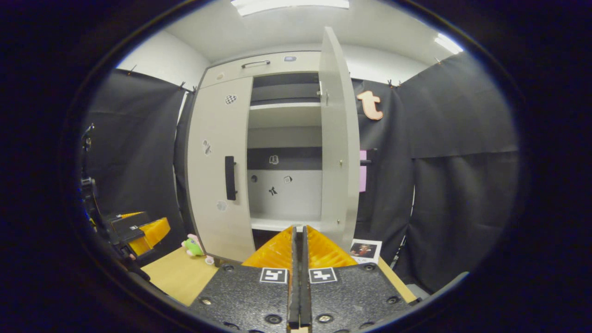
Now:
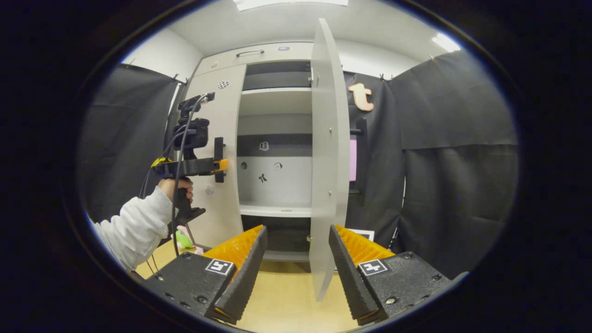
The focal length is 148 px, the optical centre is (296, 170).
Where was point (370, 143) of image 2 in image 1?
[379, 153]
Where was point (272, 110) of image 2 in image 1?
[281, 123]
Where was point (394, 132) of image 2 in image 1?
[403, 140]
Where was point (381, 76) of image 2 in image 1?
[389, 82]
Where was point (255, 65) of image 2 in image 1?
[262, 77]
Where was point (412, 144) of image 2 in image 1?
[422, 152]
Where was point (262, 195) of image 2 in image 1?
[273, 208]
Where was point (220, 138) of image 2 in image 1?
[230, 157]
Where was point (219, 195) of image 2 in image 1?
[231, 210]
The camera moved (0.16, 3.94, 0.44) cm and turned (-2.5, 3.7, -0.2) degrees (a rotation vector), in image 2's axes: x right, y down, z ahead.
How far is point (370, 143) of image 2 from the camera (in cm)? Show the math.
Match in image 1: (379, 153)
Lens distortion: too large to triangulate
Estimated depth ≈ 94.6 cm
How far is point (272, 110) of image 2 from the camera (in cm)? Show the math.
Match in image 1: (281, 123)
Lens distortion: too large to triangulate
Estimated depth ≈ 58.9 cm
